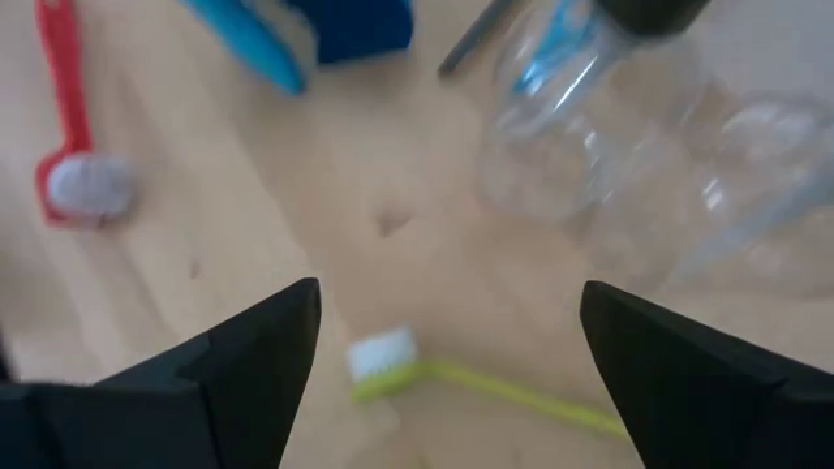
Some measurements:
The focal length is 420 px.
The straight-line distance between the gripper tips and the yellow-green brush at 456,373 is 143 millimetres.
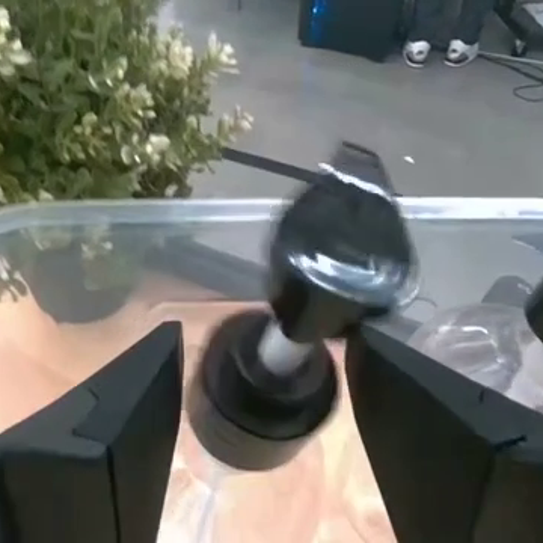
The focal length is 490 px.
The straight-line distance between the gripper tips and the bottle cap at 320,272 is 25 millimetres.
